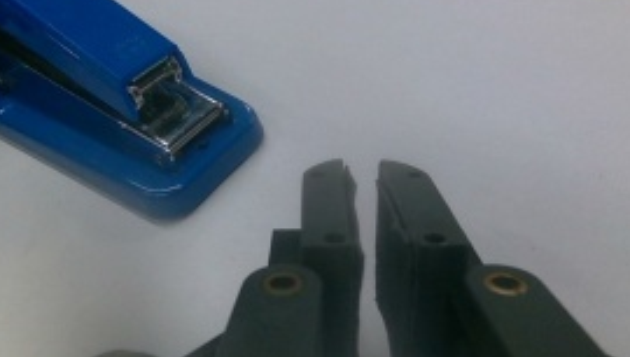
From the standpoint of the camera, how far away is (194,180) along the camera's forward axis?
15.0cm

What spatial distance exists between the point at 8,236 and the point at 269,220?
0.252ft

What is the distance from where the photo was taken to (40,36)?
148mm

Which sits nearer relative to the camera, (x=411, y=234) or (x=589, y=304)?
(x=411, y=234)

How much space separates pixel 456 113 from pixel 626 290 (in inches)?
3.03

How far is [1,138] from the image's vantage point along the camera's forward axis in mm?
175

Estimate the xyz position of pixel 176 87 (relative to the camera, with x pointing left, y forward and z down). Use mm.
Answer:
(44, 162, -29)

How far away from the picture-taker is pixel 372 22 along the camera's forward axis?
0.218 m

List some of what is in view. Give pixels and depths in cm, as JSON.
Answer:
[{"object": "stapler", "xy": [68, 57], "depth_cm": 14.5}]

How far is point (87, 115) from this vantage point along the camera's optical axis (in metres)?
0.159

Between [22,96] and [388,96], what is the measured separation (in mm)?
128

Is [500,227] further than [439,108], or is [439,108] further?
[439,108]

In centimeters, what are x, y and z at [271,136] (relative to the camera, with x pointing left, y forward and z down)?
(1.5, 17.3, -1.4)

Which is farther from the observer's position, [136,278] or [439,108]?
[439,108]

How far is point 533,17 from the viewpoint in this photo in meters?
0.216

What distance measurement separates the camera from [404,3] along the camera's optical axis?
22.7 centimetres

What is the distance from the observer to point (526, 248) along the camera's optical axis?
141mm
